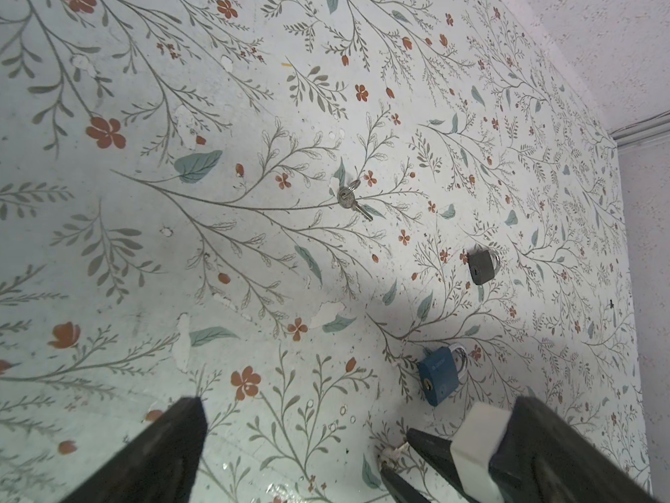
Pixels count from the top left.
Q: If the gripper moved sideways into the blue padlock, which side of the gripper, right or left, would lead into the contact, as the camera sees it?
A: right
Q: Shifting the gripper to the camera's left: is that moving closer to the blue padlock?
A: no
